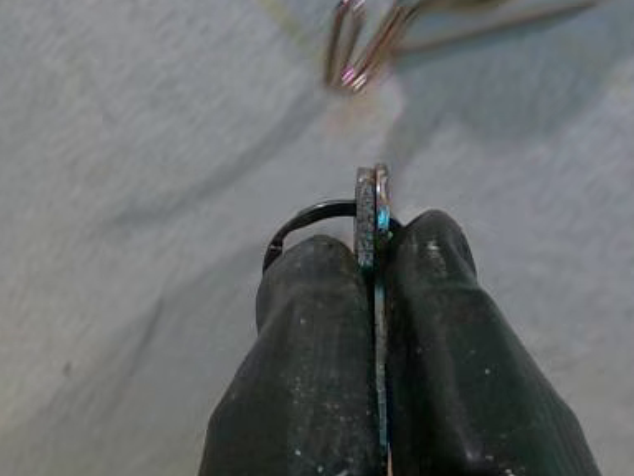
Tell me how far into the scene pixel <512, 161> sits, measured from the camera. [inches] 4.2
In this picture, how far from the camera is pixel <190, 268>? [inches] 5.4
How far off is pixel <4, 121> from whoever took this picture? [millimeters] 159
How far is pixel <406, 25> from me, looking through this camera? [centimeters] 11.1
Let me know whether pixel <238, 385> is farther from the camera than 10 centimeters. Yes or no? No.
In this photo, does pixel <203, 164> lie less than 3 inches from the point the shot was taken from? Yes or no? No.
